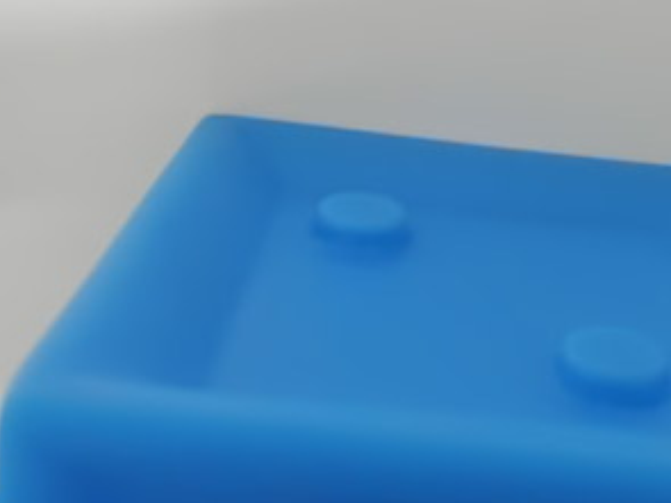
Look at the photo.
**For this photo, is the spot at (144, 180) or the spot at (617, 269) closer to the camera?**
spot at (617, 269)

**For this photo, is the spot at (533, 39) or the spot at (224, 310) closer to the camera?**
spot at (224, 310)

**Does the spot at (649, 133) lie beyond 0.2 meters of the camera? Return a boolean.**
false

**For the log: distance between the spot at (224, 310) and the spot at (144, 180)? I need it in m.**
0.04

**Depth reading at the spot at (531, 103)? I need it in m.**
0.11

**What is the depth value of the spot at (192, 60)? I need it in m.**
0.11

